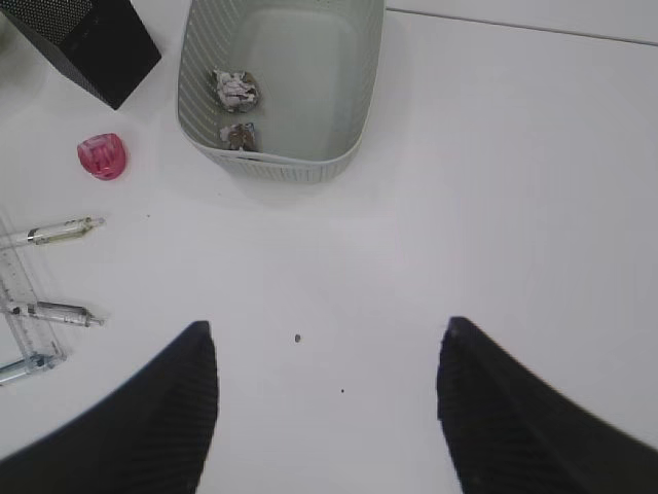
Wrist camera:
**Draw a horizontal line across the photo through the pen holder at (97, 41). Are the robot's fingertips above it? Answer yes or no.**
no

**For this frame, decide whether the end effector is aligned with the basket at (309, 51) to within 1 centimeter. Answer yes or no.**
no

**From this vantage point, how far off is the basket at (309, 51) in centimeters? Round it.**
approx. 50 centimeters

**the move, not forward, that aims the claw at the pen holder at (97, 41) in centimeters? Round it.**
18 centimeters to the left, 4 centimeters up

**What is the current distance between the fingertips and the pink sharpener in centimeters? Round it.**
approx. 41 centimeters

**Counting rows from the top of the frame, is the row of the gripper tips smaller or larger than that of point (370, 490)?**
smaller

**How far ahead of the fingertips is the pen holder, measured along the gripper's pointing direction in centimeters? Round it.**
approx. 35 centimeters

